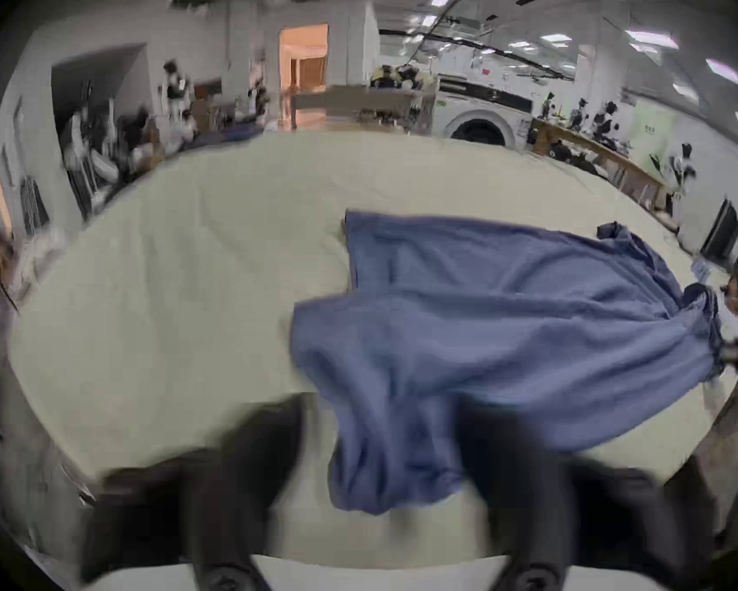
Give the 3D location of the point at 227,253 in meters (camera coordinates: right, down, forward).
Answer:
(-0.165, -0.048, 0.260)

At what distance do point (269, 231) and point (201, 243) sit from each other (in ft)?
0.31

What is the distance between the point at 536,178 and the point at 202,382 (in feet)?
2.64

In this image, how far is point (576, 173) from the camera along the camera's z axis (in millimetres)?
675

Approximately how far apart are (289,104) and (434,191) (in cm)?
139.0

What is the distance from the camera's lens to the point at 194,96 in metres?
2.84

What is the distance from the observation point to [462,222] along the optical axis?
286mm

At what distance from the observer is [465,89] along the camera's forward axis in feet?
3.09

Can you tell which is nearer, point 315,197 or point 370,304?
point 370,304

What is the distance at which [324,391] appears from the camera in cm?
15.8

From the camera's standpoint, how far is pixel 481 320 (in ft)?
0.62

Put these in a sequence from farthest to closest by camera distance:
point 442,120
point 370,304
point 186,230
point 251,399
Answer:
point 442,120 → point 186,230 → point 370,304 → point 251,399

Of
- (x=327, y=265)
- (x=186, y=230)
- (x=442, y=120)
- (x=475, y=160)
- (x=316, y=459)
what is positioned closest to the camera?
(x=316, y=459)

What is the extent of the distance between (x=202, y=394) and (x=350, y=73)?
6.44m

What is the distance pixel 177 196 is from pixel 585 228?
2.698 ft

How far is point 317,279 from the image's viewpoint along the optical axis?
0.24 m

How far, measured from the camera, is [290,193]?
1.205ft

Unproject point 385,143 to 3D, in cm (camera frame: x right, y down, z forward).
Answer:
(4.6, -45.2, 65.5)

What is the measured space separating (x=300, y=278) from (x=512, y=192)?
0.46 meters

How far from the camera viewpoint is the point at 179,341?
17.8cm

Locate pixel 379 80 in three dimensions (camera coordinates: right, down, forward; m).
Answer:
(0.093, -2.186, 1.915)

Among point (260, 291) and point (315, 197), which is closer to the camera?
point (260, 291)

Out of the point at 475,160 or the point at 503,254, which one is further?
the point at 475,160
